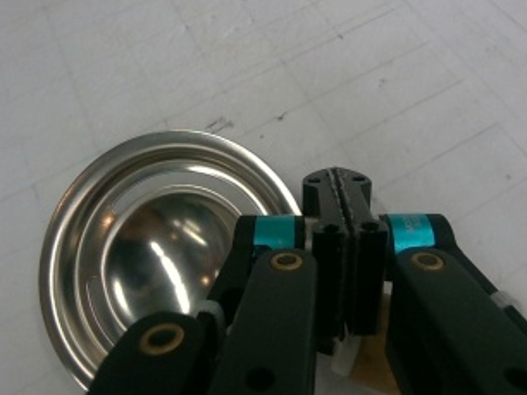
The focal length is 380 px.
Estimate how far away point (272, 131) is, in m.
0.124
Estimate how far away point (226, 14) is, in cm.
14.6
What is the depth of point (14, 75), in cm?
14.3
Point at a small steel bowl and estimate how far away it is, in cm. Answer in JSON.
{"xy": [150, 207], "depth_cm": 10.3}
